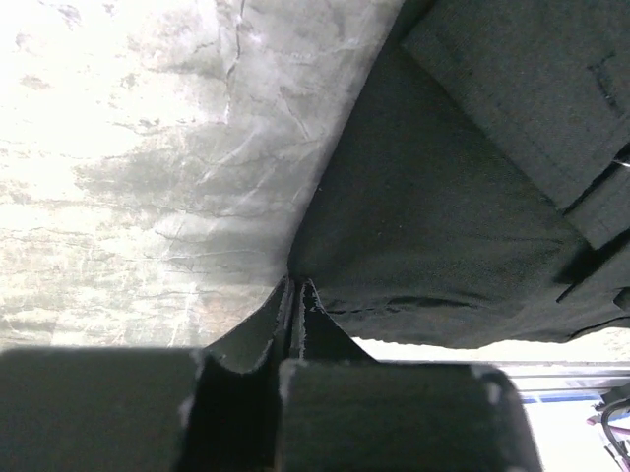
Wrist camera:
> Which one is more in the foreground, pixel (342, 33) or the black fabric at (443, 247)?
pixel (342, 33)
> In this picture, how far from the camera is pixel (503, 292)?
16.8 centimeters
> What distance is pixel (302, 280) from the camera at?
13.8 centimeters
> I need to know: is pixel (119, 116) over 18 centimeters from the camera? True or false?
false
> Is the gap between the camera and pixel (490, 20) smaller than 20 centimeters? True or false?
true
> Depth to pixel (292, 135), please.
10.0 centimeters
